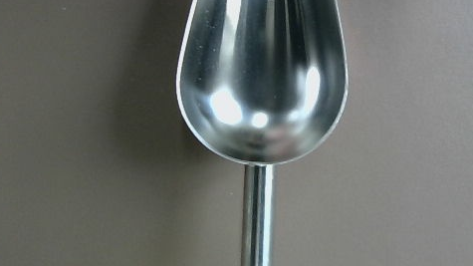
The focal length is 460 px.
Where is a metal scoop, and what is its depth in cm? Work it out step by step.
Position in the image: (261, 79)
Opposite edges: (191, 130), (332, 130)
Size in pixels = 332 − 191 = 141 px
True size ≈ 7.9 cm
Distance from the camera = focal length × true size / size in pixels = 460 × 7.9 / 141 = 25.8 cm
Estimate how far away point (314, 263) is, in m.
0.315
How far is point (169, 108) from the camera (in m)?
0.299
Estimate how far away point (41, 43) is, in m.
0.290
